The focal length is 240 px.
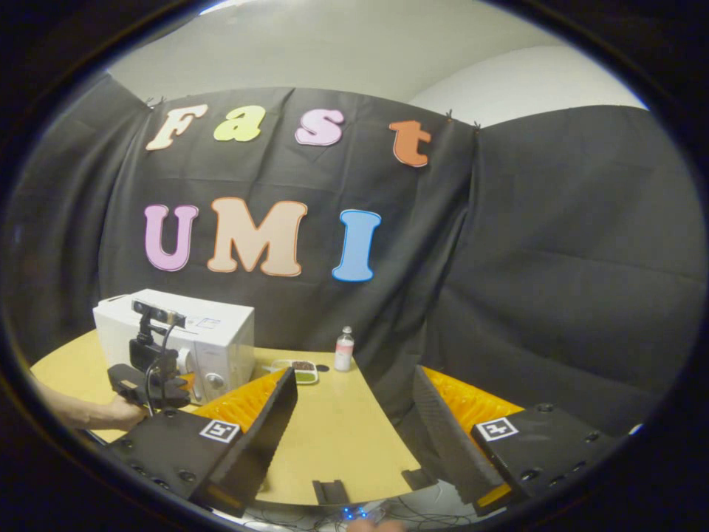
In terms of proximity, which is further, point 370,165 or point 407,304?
point 407,304

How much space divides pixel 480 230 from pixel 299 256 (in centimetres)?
70.8

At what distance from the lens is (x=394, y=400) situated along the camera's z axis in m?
1.03

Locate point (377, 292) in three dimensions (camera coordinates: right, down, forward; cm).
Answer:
(9.4, 12.0, 95.0)

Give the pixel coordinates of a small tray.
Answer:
(299, 371)

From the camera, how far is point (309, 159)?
2.719ft

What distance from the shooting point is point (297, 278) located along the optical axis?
2.894 feet

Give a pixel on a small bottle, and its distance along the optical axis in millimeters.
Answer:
[344, 349], 799 millimeters

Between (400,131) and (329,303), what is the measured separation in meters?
0.88

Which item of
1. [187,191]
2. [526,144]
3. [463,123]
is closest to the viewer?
[526,144]

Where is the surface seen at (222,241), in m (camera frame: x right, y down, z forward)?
(-0.500, -0.105, 0.800)

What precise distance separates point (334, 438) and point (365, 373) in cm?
59.9

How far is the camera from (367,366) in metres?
1.01

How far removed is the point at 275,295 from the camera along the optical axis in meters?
0.87

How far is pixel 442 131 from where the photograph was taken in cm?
87.4

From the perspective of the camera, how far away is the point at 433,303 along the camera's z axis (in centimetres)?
100.8

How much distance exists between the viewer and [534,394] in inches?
17.71

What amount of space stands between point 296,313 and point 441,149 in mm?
1001

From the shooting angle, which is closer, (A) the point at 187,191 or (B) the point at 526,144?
(B) the point at 526,144
